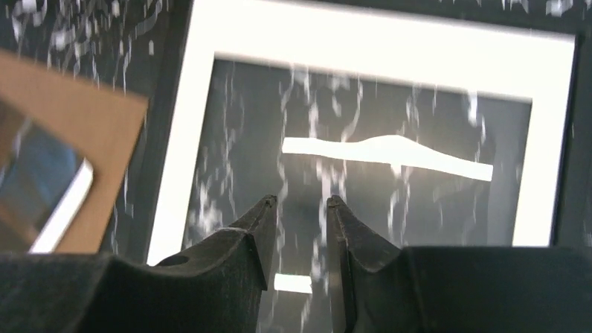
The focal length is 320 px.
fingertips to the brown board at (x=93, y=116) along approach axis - 125 millimeters.
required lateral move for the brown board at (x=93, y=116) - Left.
